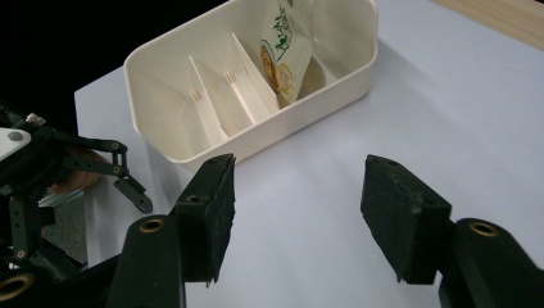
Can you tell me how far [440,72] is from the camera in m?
0.294

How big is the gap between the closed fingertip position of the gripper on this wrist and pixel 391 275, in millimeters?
152

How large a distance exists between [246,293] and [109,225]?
0.589 feet

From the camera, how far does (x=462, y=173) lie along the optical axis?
9.15 inches

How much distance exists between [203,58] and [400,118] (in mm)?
232

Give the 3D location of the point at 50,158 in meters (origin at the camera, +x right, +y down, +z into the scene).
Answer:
(-0.193, 0.004, 0.241)

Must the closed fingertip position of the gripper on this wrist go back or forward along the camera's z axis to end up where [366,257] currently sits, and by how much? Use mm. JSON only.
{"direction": "forward", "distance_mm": 107}

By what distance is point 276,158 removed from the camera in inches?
11.50

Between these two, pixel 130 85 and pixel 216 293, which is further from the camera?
pixel 130 85

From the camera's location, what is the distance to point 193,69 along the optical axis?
338 millimetres

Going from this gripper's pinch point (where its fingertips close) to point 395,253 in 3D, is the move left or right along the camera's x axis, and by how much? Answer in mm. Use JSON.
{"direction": "right", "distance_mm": 26}

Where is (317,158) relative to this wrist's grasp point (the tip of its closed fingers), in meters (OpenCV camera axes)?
(0.037, -0.002, 0.167)

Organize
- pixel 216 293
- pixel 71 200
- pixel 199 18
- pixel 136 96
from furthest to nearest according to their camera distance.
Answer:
pixel 71 200 → pixel 199 18 → pixel 136 96 → pixel 216 293

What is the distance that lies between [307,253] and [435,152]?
5.73 inches

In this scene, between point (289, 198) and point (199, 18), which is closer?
point (289, 198)

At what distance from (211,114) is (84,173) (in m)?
0.152

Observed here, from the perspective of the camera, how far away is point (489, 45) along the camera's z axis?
0.972ft

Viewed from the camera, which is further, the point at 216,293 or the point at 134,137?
the point at 134,137

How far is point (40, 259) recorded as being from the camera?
231mm

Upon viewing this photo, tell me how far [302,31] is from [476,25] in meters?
0.233

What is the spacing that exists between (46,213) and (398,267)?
307 millimetres

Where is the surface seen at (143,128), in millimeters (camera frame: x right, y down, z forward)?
(-111, -22, 241)

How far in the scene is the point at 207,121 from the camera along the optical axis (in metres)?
0.345

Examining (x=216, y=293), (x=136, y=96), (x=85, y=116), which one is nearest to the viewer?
(x=216, y=293)

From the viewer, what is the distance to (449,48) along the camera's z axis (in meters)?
0.310

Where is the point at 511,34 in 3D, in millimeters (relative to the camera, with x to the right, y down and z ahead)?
(282, -141, 327)

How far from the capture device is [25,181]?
234 millimetres
